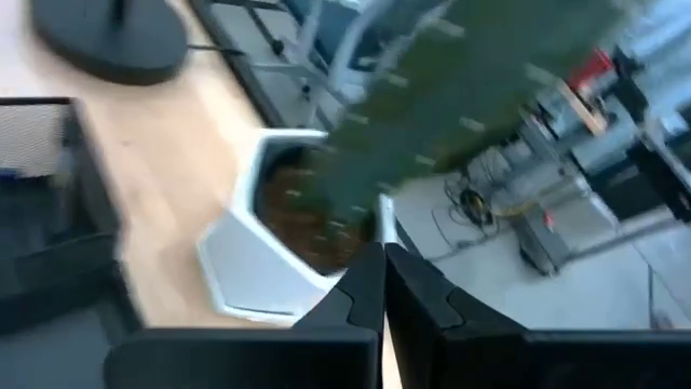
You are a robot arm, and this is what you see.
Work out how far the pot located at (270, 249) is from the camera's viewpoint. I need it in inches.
8.7 inches
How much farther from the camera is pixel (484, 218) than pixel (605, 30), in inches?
89.8 inches
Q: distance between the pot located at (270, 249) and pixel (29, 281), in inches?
5.5 inches
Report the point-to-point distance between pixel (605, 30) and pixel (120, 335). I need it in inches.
13.5 inches
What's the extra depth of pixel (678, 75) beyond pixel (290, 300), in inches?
77.2 inches
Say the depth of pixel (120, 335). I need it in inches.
10.4 inches
